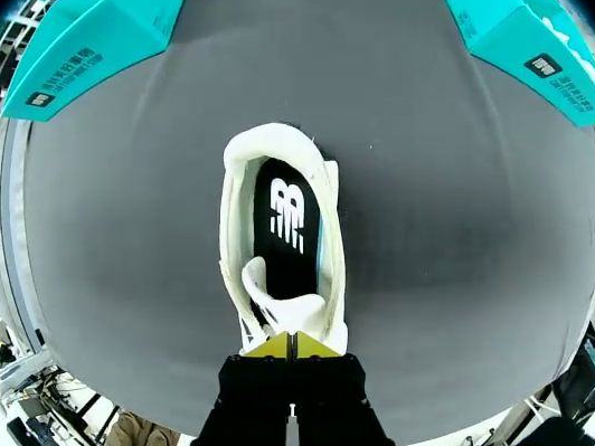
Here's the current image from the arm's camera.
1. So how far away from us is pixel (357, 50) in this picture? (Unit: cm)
Around 20.4 centimetres.
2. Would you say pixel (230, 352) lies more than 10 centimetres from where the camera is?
Yes.
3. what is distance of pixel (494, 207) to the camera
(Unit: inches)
Around 8.3 inches.
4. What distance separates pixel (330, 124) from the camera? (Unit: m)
Around 0.216 metres.
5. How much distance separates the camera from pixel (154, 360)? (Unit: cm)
Around 26.1 centimetres.
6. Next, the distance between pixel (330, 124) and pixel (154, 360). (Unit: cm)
Around 39.2 centimetres.
